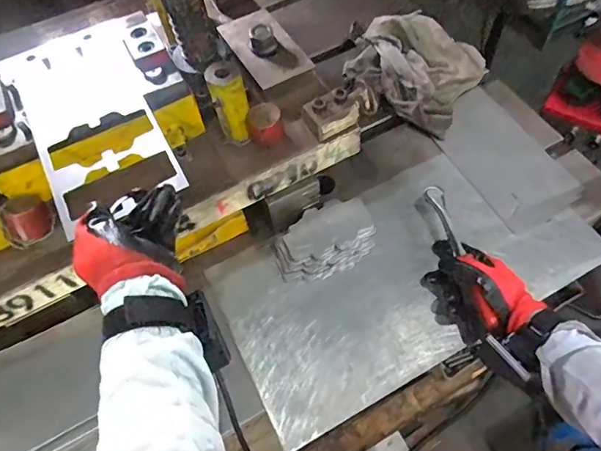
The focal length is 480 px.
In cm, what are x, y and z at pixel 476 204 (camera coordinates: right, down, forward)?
(25.8, -3.1, 68.0)

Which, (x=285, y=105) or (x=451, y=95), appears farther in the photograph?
(x=451, y=95)

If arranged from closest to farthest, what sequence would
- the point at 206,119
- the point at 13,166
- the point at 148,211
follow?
the point at 148,211
the point at 13,166
the point at 206,119

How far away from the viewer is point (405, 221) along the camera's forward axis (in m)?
0.68

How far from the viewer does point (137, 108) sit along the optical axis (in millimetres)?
534

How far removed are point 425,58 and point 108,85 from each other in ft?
1.69

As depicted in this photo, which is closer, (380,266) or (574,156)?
(380,266)

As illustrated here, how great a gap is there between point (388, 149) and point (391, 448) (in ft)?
2.95

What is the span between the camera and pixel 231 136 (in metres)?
0.59

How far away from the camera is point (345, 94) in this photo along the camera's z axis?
1.898 ft

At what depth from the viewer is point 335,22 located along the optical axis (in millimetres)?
982

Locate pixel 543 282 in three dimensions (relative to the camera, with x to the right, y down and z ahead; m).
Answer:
(0.323, 0.076, 0.616)

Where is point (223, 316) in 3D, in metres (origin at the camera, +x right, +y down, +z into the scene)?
(-0.100, 0.119, 0.629)

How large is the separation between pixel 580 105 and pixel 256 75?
845 millimetres

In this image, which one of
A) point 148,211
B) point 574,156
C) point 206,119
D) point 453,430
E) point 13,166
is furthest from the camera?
point 453,430

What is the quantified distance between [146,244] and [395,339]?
33.2cm

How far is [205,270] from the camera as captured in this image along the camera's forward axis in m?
0.66

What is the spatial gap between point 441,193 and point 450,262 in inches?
4.80

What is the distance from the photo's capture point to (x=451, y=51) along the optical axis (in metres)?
0.81

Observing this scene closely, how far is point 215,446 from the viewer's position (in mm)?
332

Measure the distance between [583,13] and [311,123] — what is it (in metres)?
2.39

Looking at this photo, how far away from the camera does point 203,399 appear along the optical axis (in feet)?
1.13

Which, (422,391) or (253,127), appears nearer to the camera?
(253,127)
